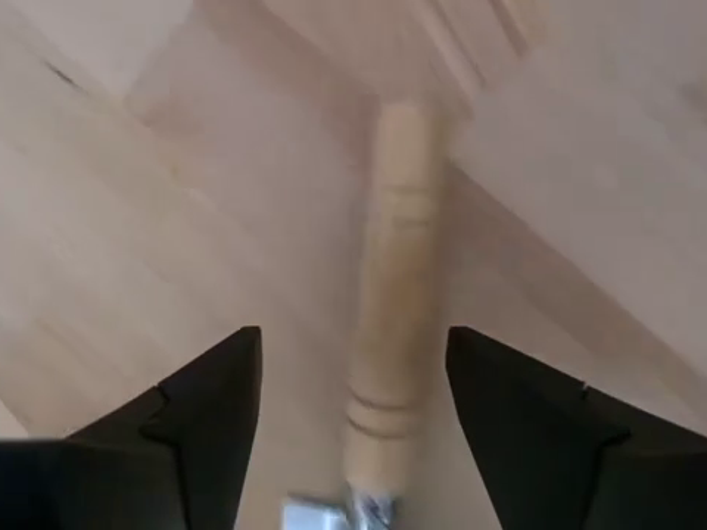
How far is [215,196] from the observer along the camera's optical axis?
13.0 centimetres

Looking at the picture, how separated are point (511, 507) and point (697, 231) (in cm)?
8.6

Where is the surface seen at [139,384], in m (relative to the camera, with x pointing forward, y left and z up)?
(0.133, 0.062, -0.035)

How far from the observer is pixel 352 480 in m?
0.127

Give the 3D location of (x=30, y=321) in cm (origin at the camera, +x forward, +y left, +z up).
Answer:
(13.5, 9.7, -1.7)

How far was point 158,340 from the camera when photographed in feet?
0.435

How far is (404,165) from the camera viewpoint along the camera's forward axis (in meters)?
0.127

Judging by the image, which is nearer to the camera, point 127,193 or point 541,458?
point 541,458

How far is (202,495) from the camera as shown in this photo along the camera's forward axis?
2.63 inches

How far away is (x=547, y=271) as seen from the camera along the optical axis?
0.125 meters

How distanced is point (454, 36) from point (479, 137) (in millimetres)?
27

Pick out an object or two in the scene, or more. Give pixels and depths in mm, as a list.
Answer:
- wooden tool handle (396,280): 128 mm

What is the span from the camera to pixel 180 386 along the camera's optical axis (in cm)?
7.4

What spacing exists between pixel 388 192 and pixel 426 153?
0.046ft

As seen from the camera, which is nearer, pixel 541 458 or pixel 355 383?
pixel 541 458

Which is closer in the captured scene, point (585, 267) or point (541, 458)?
point (541, 458)

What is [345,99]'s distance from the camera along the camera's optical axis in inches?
5.03

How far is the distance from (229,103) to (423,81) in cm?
5.3
